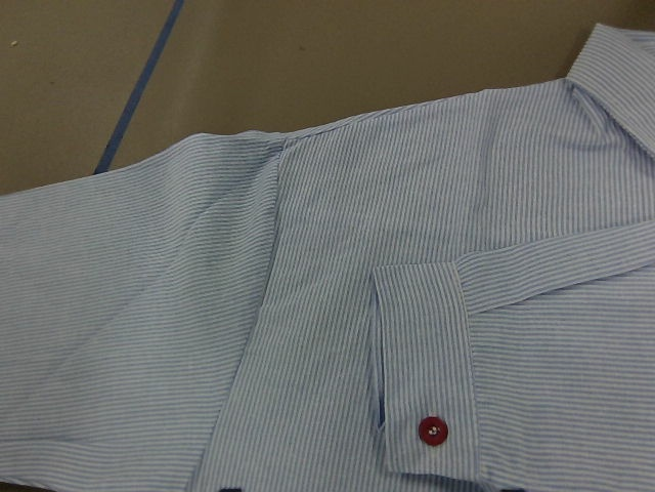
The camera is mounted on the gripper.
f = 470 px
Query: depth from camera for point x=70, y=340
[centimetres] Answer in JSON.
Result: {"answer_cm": 28.7}
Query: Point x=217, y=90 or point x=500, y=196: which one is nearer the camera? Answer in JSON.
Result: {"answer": "point x=500, y=196"}
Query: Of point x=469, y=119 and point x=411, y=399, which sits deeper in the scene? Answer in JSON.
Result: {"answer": "point x=469, y=119"}
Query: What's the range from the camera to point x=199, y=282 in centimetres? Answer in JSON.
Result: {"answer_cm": 28.4}
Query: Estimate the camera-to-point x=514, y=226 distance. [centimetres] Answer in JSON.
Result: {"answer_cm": 25.8}
